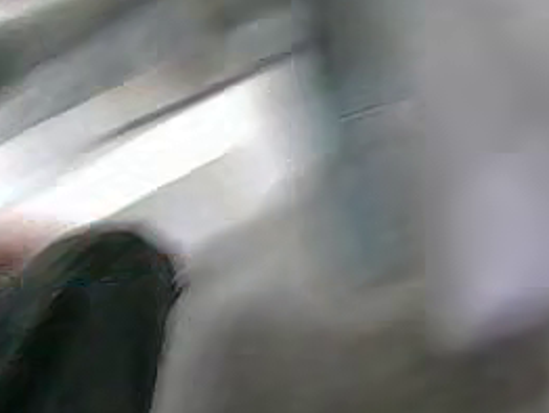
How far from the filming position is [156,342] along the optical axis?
0.096 meters

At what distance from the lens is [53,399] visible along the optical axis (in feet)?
0.236

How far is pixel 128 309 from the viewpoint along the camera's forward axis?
0.091 meters

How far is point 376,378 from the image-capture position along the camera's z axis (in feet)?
3.102

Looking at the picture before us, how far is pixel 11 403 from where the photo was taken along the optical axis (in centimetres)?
6.8

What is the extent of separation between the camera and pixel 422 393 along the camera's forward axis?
91.3 cm

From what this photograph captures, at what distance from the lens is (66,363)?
7.5 cm
